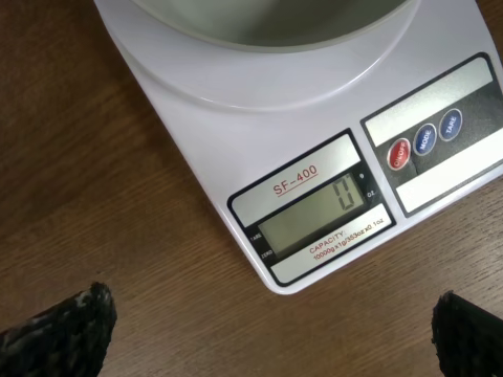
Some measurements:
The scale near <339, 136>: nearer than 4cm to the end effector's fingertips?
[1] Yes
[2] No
2
